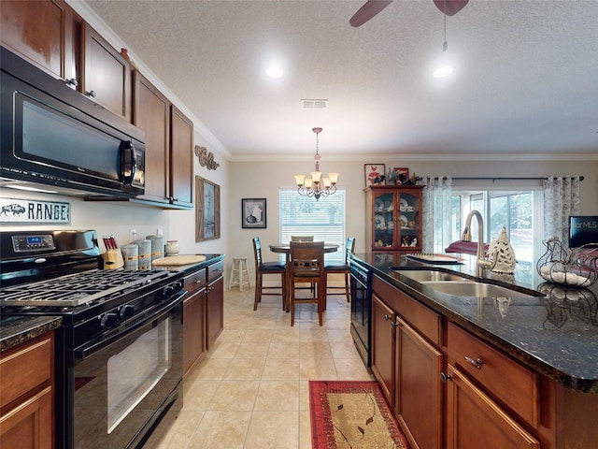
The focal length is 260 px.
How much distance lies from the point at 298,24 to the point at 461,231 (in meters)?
5.07

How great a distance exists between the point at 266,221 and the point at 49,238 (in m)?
3.64

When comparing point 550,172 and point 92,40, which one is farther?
point 550,172

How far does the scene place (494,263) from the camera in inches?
61.5

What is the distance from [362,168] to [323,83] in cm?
267

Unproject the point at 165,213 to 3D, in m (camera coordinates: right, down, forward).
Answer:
(-1.35, -0.11, 2.60)

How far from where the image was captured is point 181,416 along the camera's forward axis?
63.4 inches

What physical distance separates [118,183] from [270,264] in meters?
2.66

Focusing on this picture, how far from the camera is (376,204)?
4.51m

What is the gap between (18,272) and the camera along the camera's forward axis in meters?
1.16

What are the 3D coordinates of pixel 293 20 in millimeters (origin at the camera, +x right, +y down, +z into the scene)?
(-32, -1285, 1610)

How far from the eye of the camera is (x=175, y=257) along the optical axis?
81.6 inches

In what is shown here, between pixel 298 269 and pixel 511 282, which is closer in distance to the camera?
pixel 511 282

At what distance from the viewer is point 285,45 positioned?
6.04 ft

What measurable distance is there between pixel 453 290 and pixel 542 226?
186 inches

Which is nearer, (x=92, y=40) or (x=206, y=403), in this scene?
(x=92, y=40)

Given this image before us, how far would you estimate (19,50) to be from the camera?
0.98 m

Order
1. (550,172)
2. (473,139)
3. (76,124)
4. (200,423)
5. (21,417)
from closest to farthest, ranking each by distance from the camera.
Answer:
(21,417)
(76,124)
(200,423)
(473,139)
(550,172)

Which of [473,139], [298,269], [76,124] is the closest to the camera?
[76,124]

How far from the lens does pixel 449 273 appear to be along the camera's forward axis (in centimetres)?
167

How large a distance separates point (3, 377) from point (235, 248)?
13.8 ft

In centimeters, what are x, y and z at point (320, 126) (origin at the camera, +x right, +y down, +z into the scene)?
(29, -129, 338)

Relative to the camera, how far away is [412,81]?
2318mm
